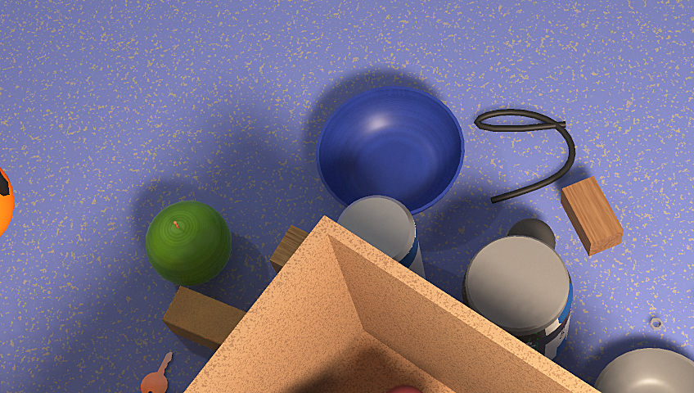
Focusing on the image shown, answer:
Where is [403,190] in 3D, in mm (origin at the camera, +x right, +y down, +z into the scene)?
(53, -6, 1043)

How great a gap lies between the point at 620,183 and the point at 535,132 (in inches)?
3.71

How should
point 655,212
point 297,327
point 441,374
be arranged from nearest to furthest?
point 297,327 → point 441,374 → point 655,212

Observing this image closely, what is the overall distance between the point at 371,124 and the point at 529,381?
37.2cm

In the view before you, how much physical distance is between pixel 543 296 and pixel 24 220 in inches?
20.53

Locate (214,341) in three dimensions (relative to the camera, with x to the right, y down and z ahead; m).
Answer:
(-0.115, 0.127, 0.969)

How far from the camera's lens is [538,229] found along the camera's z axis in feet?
3.17

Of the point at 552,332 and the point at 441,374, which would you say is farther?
the point at 441,374

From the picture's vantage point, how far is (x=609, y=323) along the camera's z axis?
965 mm

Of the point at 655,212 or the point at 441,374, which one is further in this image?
the point at 655,212

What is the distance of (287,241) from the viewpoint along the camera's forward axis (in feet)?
3.27

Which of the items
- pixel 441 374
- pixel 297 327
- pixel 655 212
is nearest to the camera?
pixel 297 327

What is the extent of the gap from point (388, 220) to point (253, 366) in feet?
0.56

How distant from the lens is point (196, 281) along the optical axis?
1.00m

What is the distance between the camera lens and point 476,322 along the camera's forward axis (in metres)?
0.75

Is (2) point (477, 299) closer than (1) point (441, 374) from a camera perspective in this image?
Yes

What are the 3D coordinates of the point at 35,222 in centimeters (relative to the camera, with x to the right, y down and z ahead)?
(-30.5, 2.5, 108.7)

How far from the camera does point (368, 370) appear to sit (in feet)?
3.19

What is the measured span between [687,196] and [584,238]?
10.7 cm

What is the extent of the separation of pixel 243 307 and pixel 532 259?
283mm

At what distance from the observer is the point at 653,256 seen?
0.99 meters

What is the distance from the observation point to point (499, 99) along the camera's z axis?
107.5 cm

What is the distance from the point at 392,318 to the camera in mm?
880
